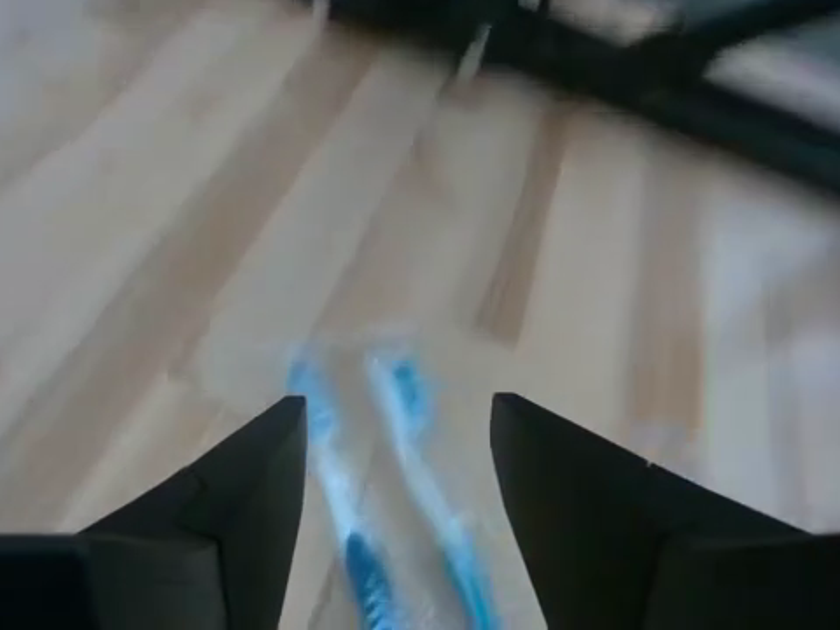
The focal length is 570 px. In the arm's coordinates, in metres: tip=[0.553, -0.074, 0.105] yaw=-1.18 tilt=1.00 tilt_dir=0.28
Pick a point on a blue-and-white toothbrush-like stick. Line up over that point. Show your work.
Blue-and-white toothbrush-like stick: at (403, 392)
Spot straight below the gripper: (327, 561)
Gap right in the picture ≈ 0.028 m
Gap up in the picture ≈ 0.066 m
Picture right, in the arm's axes = (cos(yaw), sin(yaw)) = (cos(-1.18), sin(-1.18)) = (0.381, -0.925)
Picture up, in the arm's axes = (-sin(yaw), cos(yaw)) = (0.925, 0.381)
Move = gap right × picture right + gap up × picture up = 0.028 × (0.381, -0.925) + 0.066 × (0.925, 0.381) = (0.072, -0.001) m
Target = tip + move = (0.553, -0.074) + (0.072, -0.001) = (0.625, -0.075) m
Length of the move = √(0.072² + (-0.001)²) = 0.072 m
Lined up before the move (within 0.02 m)? 0.072 ≥ 0.02, so no
